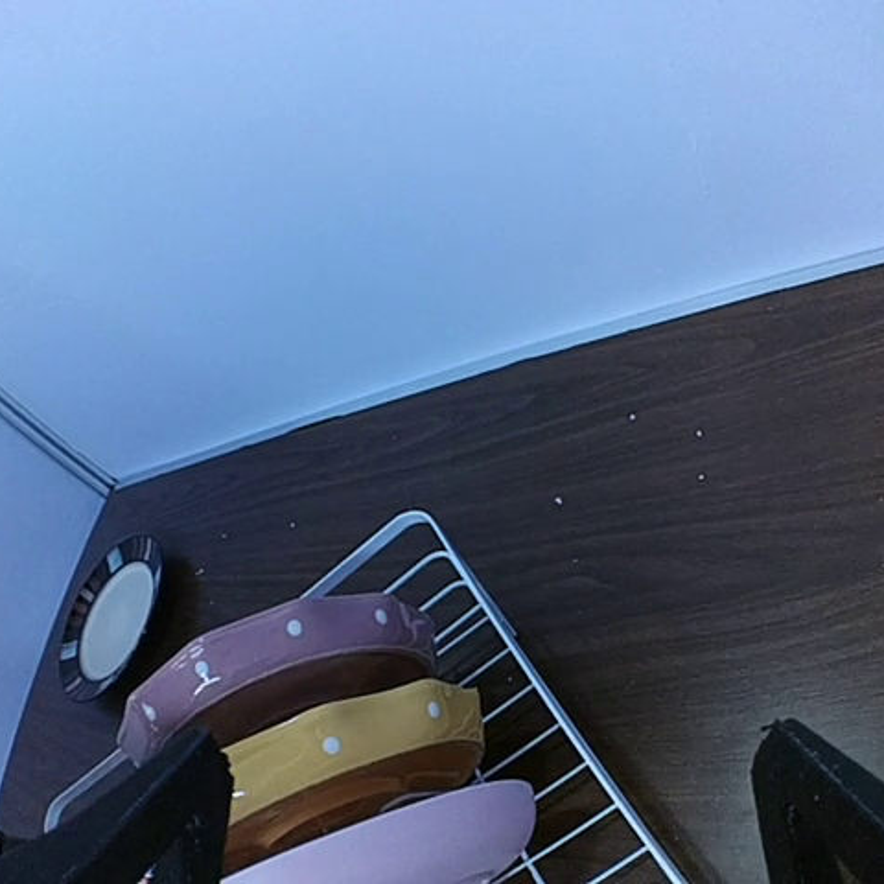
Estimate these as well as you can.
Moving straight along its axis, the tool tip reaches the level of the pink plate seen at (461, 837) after 0.060 m.
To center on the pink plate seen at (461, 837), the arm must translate left.
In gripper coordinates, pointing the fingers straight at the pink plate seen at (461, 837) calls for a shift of 0.010 m to the left and 0.127 m down.
